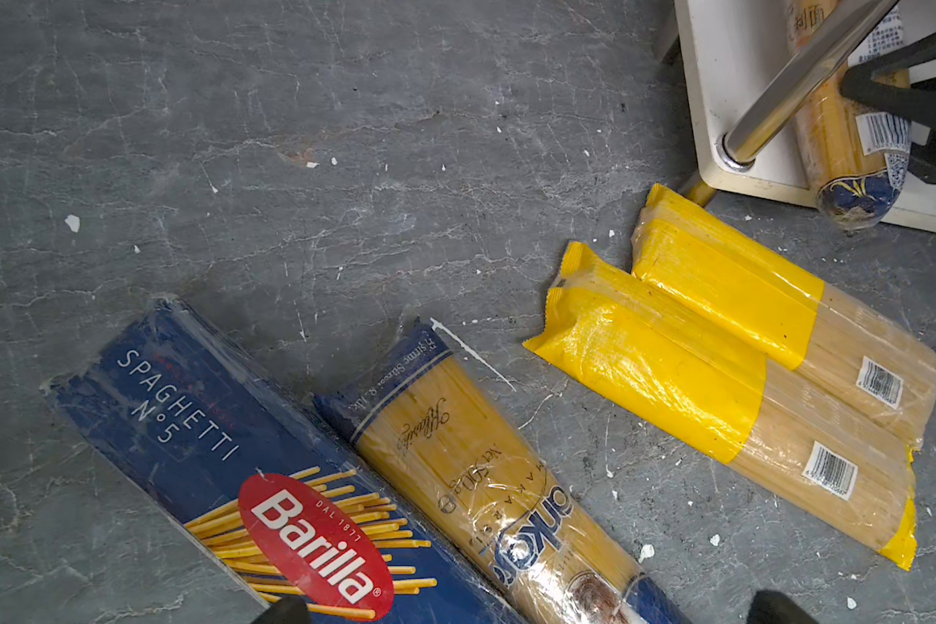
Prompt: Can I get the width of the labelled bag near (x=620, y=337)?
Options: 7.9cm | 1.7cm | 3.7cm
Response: 7.9cm

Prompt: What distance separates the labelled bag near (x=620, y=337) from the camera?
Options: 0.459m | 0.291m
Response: 0.291m

